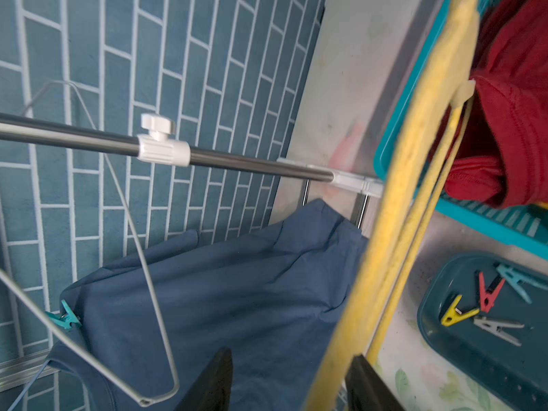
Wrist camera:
### Distance of pixel column 299, row 361 from the lens (centimeters)? Reply in plain English.
Seen from the camera, pixel column 299, row 361 lies at a depth of 39.8 cm.

### Pixel column 440, row 231 is how far from pixel column 464, row 222 (centimeters)? Reply in plain English.
Pixel column 464, row 222 and pixel column 440, row 231 sit about 12.0 cm from each other.

### Guess how far pixel column 25, row 153 is from the lens. In centimeters, please. Reply in plain English.
The range from the camera to pixel column 25, row 153 is 35.7 cm.

### What's the distance from my viewpoint to pixel column 38, row 60 (centimeters)? Reply in plain English.
The estimated depth of pixel column 38, row 60 from the camera is 32.8 cm.

### What's the range from the camera to pixel column 464, row 222 (centimeters)? Reply in plain English.
The photo places pixel column 464, row 222 at a depth of 27.5 cm.

### Estimate the true distance between pixel column 414, row 382 and pixel column 299, row 361. In centimeters, please. Reply in plain English.
The distance of pixel column 414, row 382 from pixel column 299, row 361 is about 23.0 cm.

### Which has the larger distance to the camera, pixel column 440, row 231 or pixel column 386, row 22? Reply in plain English.
Seen from the camera, of pixel column 440, row 231 and pixel column 386, row 22 the further one is pixel column 386, row 22.

